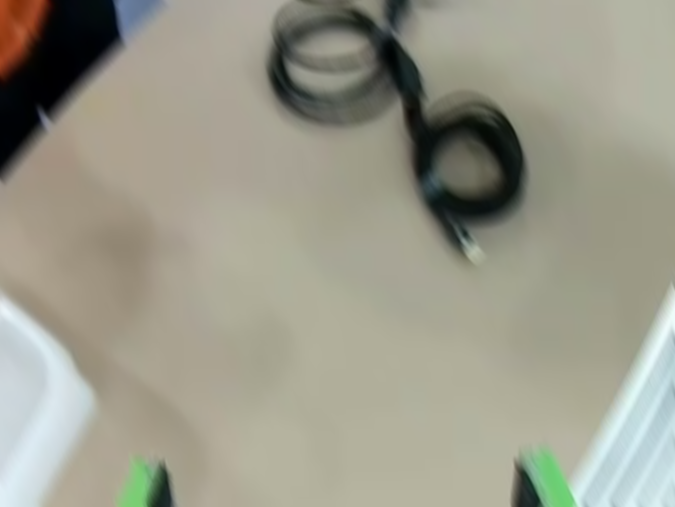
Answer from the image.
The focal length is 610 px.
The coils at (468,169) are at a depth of 22 inches.
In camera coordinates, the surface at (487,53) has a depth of 23 inches.
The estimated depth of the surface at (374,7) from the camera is 24 inches.
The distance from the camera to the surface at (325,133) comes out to 22 inches.
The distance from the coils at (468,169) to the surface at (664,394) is 14 inches.
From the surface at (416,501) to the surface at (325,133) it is 13 inches.
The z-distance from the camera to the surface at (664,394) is 24 inches.
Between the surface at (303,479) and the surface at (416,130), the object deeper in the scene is the surface at (416,130).
